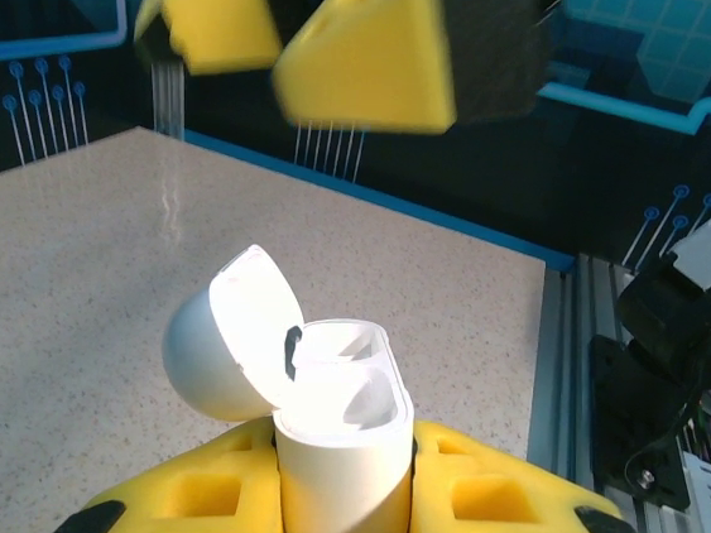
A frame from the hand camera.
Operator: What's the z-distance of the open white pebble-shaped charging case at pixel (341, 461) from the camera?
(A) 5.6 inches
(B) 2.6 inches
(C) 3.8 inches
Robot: B
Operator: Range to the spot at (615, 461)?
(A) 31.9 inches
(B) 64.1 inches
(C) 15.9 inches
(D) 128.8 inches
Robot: C
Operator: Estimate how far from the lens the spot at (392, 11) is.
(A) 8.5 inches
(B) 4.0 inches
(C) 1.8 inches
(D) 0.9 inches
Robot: B
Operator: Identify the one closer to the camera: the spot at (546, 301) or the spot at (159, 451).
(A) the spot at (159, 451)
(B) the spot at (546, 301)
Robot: A
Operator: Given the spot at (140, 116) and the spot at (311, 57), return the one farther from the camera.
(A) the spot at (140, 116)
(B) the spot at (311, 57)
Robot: A
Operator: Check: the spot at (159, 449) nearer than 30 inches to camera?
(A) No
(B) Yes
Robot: B
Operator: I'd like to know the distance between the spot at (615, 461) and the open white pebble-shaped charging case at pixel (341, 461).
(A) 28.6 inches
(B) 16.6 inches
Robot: B
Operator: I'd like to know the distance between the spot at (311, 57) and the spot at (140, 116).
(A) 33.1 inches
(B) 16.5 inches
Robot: A
